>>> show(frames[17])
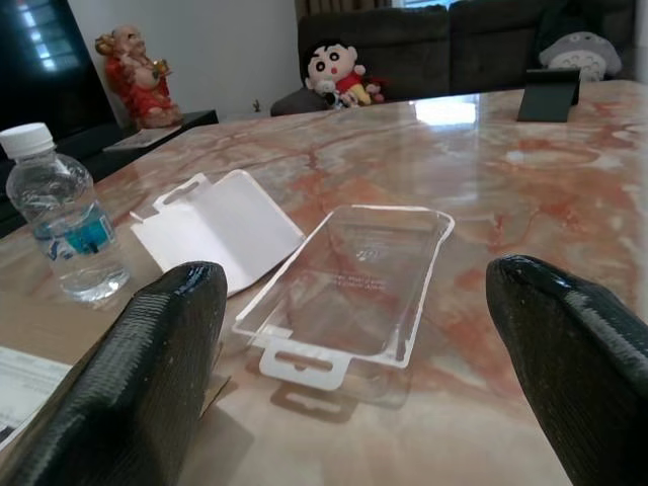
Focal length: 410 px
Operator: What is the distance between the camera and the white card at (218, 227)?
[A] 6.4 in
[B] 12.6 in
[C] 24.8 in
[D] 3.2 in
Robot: [B]
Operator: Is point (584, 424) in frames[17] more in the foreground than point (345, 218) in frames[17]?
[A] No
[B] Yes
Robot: [B]
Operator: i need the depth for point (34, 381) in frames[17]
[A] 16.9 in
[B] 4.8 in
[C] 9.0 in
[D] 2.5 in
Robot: [C]
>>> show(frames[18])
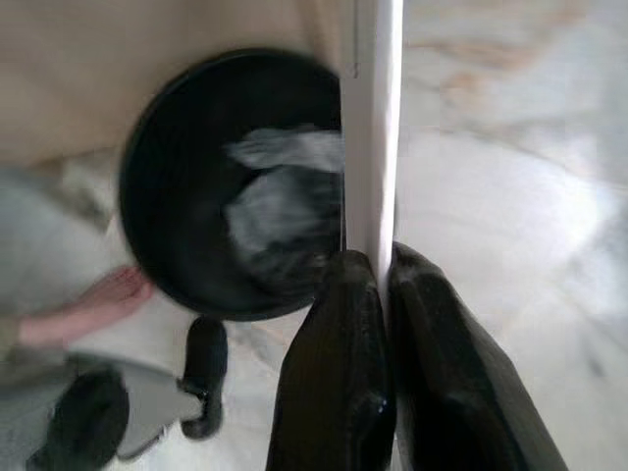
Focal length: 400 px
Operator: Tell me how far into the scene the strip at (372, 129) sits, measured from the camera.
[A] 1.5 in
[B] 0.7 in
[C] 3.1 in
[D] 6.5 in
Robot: [C]
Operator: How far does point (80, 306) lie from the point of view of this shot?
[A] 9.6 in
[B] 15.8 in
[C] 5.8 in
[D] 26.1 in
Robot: [D]
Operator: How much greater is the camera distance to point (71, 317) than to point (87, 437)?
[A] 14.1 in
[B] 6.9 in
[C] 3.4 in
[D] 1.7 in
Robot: [A]
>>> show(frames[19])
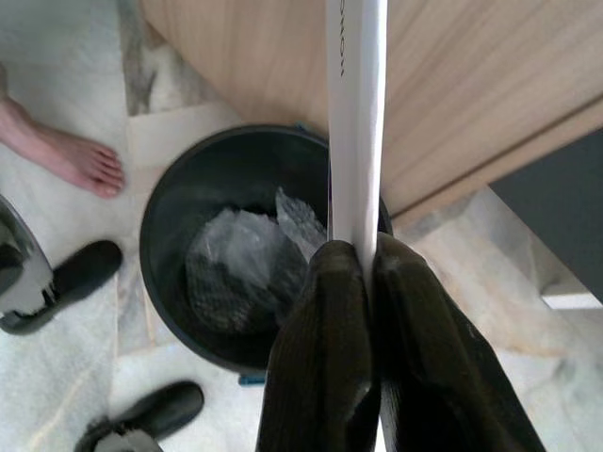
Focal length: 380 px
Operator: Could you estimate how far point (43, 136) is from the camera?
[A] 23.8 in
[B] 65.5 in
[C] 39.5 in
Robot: [A]
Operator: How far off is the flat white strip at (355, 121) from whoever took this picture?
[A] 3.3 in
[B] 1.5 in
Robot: [A]
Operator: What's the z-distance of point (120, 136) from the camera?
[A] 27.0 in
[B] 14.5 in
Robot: [A]
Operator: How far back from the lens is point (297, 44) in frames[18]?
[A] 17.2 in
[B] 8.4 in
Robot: [A]
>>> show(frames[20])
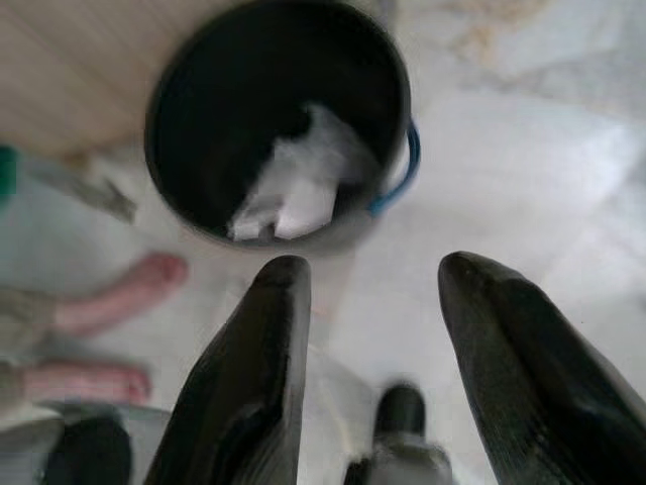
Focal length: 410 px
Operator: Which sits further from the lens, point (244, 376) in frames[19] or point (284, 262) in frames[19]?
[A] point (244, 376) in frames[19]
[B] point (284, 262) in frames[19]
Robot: [B]
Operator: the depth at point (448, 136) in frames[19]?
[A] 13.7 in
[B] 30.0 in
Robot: [A]
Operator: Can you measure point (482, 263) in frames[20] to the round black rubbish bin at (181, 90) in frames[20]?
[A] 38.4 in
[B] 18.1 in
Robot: [B]
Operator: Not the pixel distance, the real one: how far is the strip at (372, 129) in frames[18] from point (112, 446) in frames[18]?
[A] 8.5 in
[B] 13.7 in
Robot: [B]
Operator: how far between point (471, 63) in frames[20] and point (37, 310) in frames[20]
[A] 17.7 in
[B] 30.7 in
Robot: [B]
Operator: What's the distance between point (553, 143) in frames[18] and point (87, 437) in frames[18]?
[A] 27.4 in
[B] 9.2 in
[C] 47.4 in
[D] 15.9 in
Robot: [A]
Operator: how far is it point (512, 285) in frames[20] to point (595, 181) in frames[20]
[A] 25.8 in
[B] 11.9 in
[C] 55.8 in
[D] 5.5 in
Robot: [A]
